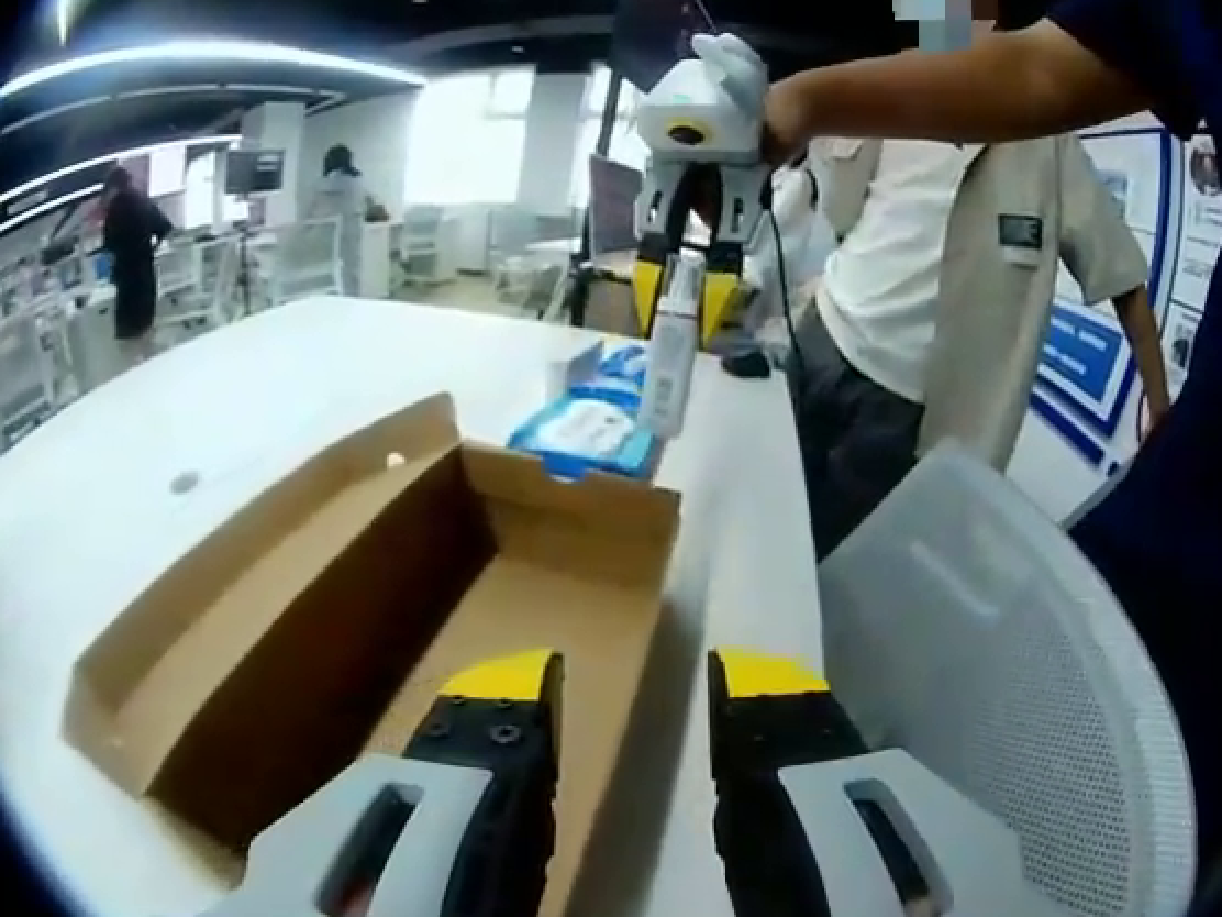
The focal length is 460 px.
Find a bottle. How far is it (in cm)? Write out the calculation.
Position in the image: (675, 324)
Opposite edges: (658, 436), (688, 256)
Apparent size = √((688 − 658)² + (436 − 256)²) = 182 px
True size ≈ 12.3 cm
Distance = focal length × true size ÷ apparent size = 460 × 12.3 ÷ 182 = 31.1 cm
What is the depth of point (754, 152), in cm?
24.6
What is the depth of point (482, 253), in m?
4.503
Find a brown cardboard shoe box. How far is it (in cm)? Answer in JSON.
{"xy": [416, 555], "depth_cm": 25.6}
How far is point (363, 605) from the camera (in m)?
0.208
